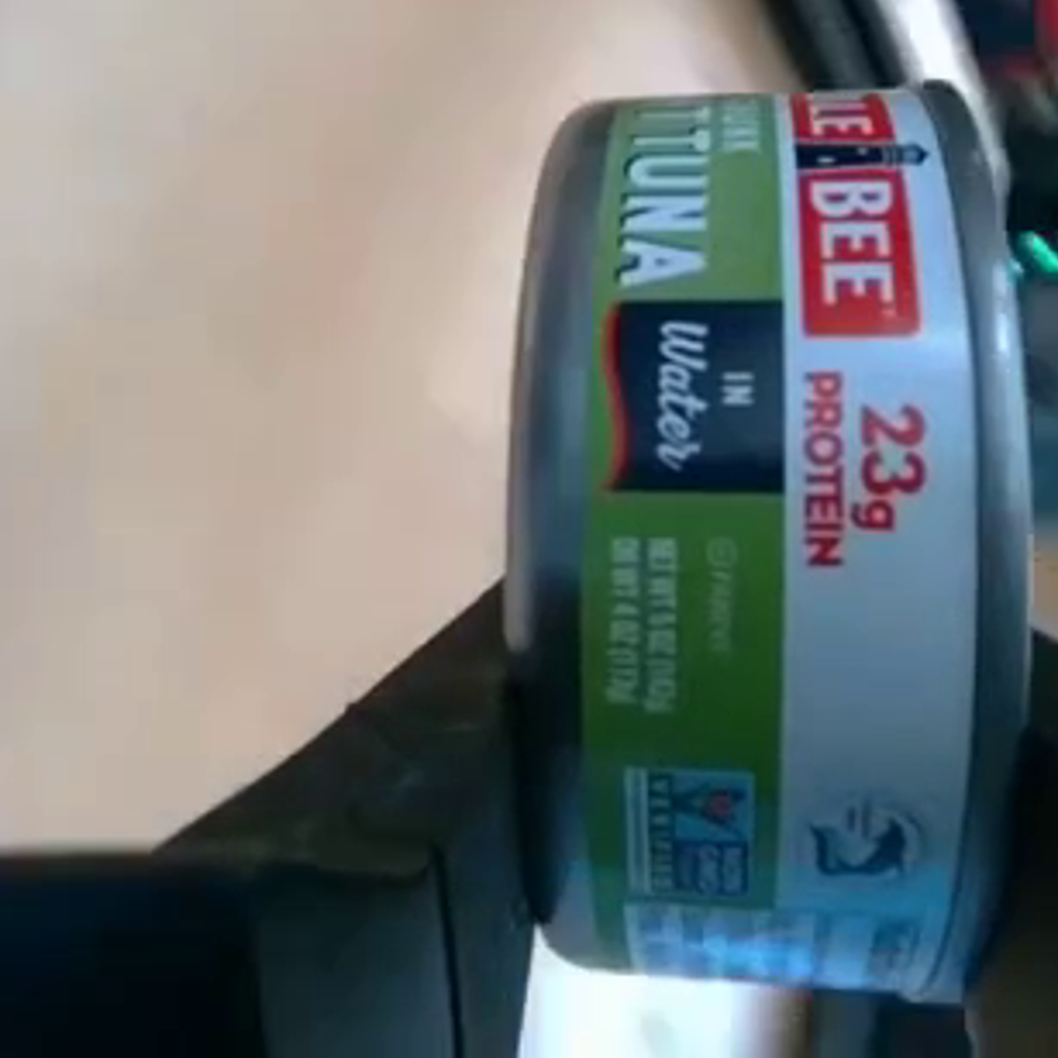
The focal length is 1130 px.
How wide should I open the fingers to get around the green label @ [749, 508] in millimetres? Answer: Maybe 13 mm.
Next: overall length of the green label @ [749, 508]. (Unit: millimetres) Answer: It's about 63 mm long.
What's the camera's distance to the green label @ [749, 508] in millimetres? Answer: 76 mm.
